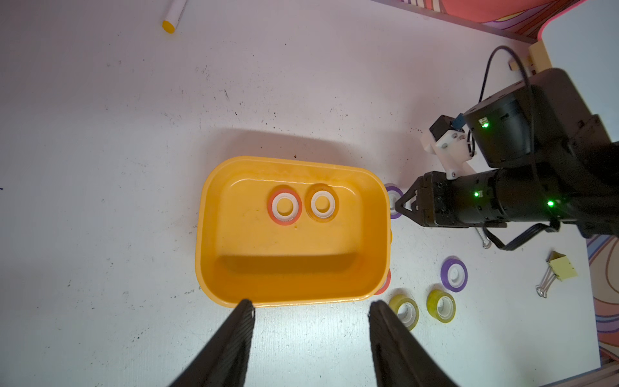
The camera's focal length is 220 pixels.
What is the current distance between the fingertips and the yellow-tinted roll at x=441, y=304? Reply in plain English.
From the end effector fingertips to the yellow-tinted roll at x=441, y=304 it is 0.381 metres.

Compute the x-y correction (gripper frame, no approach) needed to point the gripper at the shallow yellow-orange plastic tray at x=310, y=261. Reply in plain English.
The alignment correction needed for the shallow yellow-orange plastic tray at x=310, y=261 in the gripper's own frame is 0.001 metres to the right and 0.154 metres down.

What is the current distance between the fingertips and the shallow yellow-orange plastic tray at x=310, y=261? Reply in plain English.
From the end effector fingertips to the shallow yellow-orange plastic tray at x=310, y=261 it is 0.244 metres.

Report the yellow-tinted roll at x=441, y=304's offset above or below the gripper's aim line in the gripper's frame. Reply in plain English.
The gripper's vertical error to the yellow-tinted roll at x=441, y=304, expressed in its own frame, is 0.243 metres down.

